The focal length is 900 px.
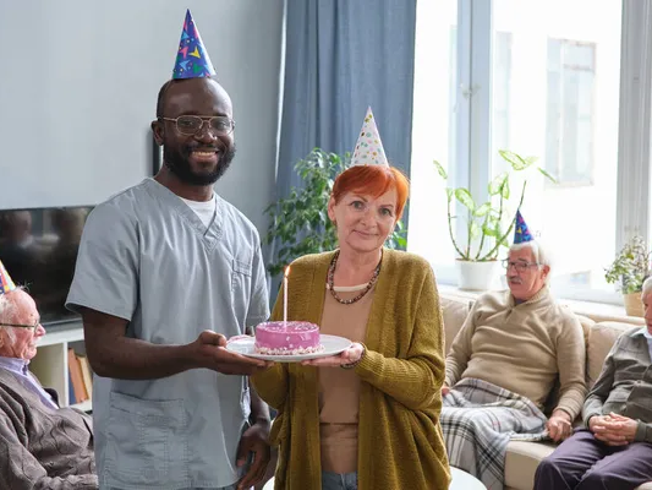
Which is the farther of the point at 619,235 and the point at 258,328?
the point at 619,235

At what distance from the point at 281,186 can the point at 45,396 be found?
2538 mm

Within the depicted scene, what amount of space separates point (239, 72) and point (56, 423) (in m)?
2.71

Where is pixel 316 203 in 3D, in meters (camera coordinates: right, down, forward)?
(-0.05, -0.20, 4.45)

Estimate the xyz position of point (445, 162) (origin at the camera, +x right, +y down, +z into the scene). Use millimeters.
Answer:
(632, -435, 4749)

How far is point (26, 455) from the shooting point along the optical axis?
8.28ft

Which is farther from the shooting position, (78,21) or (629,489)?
(78,21)

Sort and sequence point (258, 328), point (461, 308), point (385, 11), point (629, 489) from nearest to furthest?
point (258, 328) < point (629, 489) < point (461, 308) < point (385, 11)

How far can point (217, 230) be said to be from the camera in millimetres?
1682

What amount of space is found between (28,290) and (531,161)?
235 cm

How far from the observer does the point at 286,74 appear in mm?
5117

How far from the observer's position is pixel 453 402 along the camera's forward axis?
11.5 ft

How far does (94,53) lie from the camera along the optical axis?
4369mm

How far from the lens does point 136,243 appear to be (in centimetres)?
158

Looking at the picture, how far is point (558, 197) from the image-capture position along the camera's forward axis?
4.33 m

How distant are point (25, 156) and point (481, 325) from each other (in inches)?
86.0

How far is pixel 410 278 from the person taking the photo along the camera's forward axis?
1785mm

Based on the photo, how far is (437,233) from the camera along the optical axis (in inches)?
190

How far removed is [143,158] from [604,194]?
2272mm

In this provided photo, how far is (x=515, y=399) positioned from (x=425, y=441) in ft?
5.79

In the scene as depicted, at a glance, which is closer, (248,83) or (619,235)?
(619,235)

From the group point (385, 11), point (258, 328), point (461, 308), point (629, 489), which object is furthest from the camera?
point (385, 11)

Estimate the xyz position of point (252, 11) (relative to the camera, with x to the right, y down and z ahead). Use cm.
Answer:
(-41, -130, 504)
